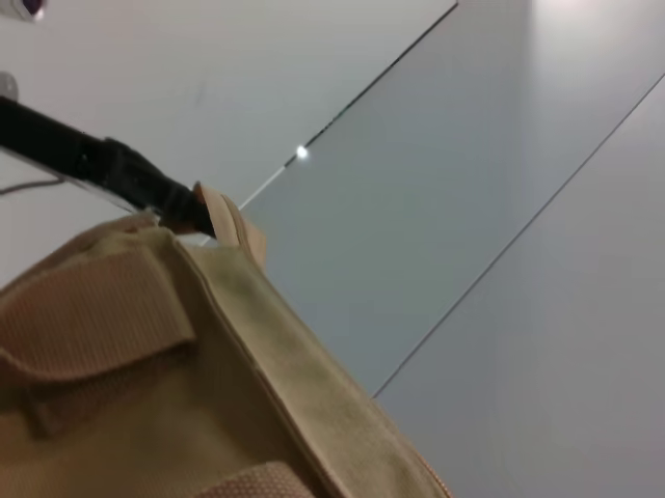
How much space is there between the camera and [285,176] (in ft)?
3.028

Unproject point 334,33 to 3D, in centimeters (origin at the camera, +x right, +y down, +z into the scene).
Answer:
(-0.8, -31.5, 91.7)

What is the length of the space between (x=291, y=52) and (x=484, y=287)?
1.496 ft

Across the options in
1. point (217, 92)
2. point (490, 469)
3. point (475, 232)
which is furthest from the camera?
point (217, 92)

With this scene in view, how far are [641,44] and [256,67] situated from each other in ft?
1.609

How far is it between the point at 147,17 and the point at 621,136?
22.37 inches

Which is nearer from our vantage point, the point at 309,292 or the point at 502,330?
the point at 502,330

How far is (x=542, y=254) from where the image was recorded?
64.1 cm

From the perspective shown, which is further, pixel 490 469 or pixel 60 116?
pixel 60 116

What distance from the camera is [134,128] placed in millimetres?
805

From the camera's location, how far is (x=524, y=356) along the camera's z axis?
22.81 inches

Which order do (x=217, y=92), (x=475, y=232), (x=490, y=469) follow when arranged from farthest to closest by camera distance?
(x=217, y=92), (x=475, y=232), (x=490, y=469)

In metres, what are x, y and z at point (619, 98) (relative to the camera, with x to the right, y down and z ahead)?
(0.322, -0.176, 0.730)

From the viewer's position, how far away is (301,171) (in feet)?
2.998

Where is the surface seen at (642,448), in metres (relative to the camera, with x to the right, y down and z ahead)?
(0.233, 0.153, 0.489)

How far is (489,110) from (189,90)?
0.392 meters

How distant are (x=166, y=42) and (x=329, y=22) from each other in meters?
0.243

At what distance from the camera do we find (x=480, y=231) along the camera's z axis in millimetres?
696

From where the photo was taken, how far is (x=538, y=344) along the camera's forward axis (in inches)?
22.83

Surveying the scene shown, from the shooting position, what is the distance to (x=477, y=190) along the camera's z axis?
0.738 metres

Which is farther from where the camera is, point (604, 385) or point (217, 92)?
point (217, 92)

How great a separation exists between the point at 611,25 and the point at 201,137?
0.555m

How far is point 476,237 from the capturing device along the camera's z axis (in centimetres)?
69.4
